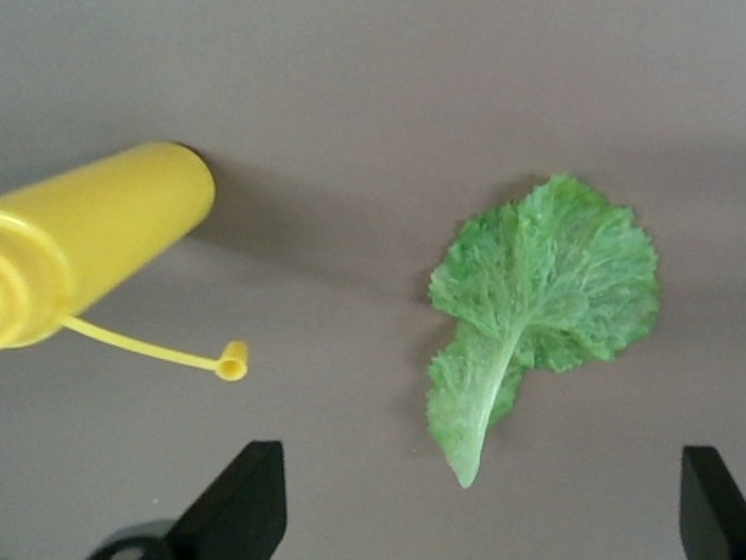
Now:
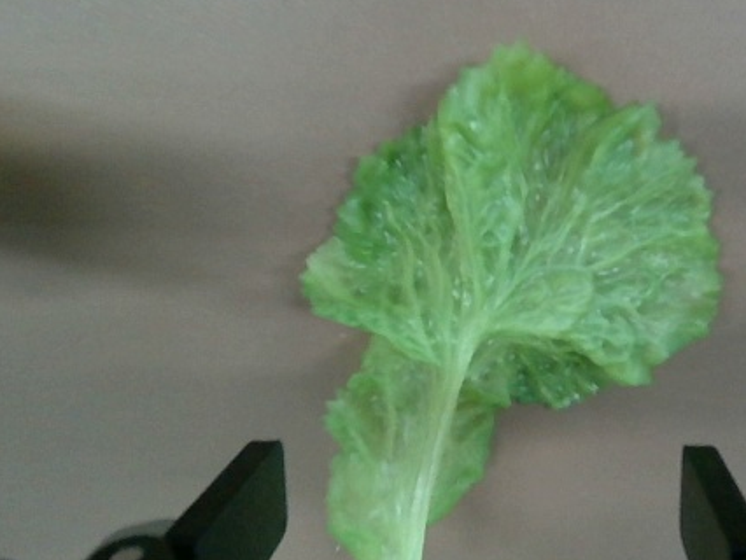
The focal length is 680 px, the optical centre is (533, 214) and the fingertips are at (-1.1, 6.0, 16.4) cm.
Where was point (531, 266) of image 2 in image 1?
[556, 290]
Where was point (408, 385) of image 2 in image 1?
[481, 351]
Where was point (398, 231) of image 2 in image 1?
[480, 263]
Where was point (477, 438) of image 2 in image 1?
[510, 386]
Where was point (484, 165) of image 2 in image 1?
[539, 236]
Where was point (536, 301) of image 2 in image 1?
[557, 309]
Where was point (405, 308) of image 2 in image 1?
[484, 308]
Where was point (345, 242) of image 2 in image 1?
[449, 267]
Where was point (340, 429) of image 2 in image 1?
[437, 373]
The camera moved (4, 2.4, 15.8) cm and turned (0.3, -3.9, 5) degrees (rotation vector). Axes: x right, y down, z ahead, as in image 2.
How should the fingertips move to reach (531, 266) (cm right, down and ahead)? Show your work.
In image 1: (556, 290)
Lens distortion: small
Corrected for the turn = (556, 290) rotated by (-0.3, 3.9, -5) degrees = (609, 290)
Parallax in x = 609 - 531 = 78 px
Pixels from centre = 609 - 533 = 76 px
Depth = (focal length * move right - pixels from centre * move ahead) / parallax = (680 * 4 - 76 * 15.8) / 78 = (2720 - 1200.8) / 78 = 1519.2 / 78 = 19.5 cm
Right of the camera = (x - centre x) * depth / focal length = (531 - 533) * 19.5 / 680 = -0.1 cm
Down from the camera = (y - centre y) * depth / focal length = (266 - 214) * 19.5 / 680 = 1.5 cm
From the fingertips = (right, down, depth) - fingertips = (-0.1, 1.5, 19.5) - (-1.1, 6.0, 16.4) = (1.0, -4.5, 3.1) cm
Is that point where the fingertips would close? no
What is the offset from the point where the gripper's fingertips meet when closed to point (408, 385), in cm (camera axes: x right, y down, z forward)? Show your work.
In image 1: (481, 351)
Lens distortion: small
Corrected for the turn = (481, 351) rotated by (-0.3, 3.9, -5) degrees = (540, 356)
Parallax in x = 540 - 408 = 132 px
Pixels from centre = 540 - 533 = 7 px
Depth = (focal length * move right - pixels from centre * move ahead) / parallax = (680 * 4 - 7 * 15.8) / 132 = (2720 - 110.6) / 132 = 2609.4 / 132 = 19.8 cm
Right of the camera = (x - centre x) * depth / focal length = (408 - 533) * 19.8 / 680 = -3.6 cm
Down from the camera = (y - centre y) * depth / focal length = (385 - 214) * 19.8 / 680 = 5.0 cm
From the fingertips = (right, down, depth) - fingertips = (-3.6, 5.0, 19.8) - (-1.1, 6.0, 16.4) = (-2.5, -1.0, 3.4) cm
Is that point where the fingertips would close? no
